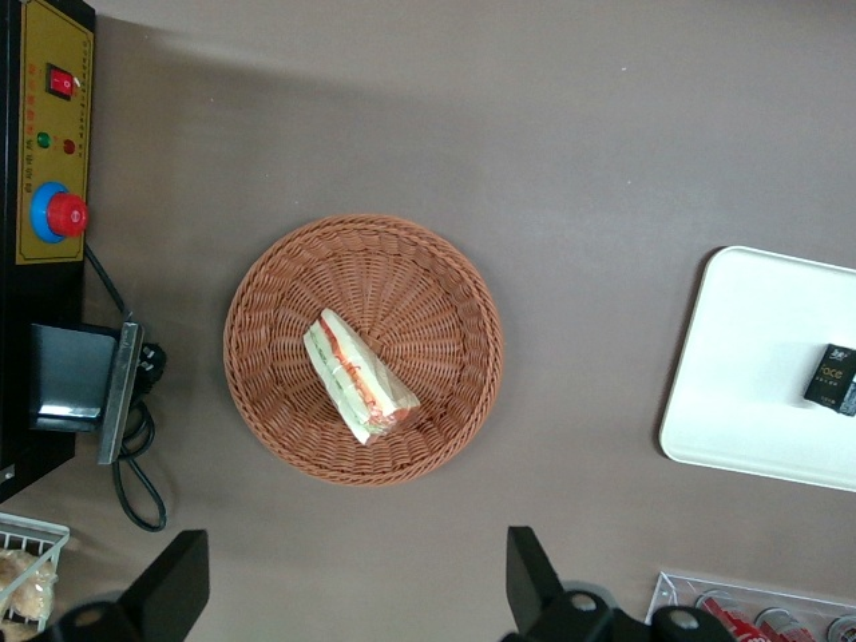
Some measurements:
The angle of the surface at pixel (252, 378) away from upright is 37 degrees.
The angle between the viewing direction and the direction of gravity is 8 degrees.
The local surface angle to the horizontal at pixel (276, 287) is 45 degrees.
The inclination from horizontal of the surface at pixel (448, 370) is 9 degrees.
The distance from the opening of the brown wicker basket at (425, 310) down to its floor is 4.5 centimetres.
